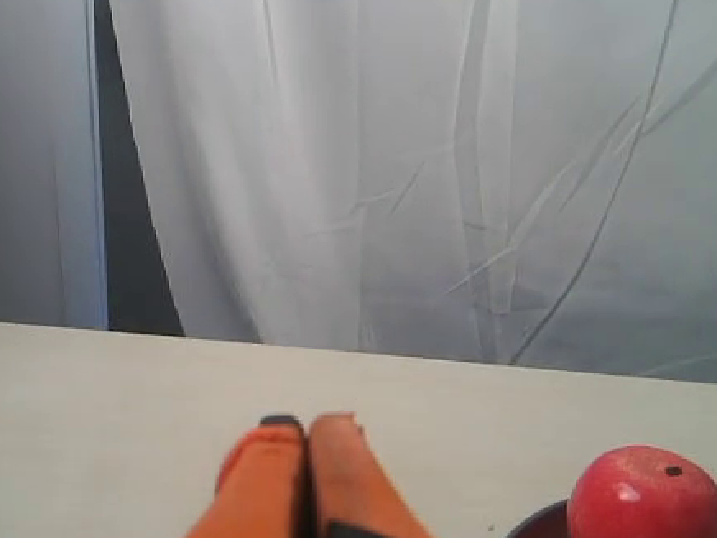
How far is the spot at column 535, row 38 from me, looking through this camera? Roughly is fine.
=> It's 29 in away.
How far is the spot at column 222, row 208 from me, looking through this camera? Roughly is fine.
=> It's 32 in away.
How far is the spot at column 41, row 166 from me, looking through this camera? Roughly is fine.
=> It's 36 in away.
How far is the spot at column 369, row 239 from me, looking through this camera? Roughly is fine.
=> It's 32 in away.
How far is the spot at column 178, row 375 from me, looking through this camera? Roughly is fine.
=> It's 25 in away.
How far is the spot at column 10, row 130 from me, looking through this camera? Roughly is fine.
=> It's 36 in away.
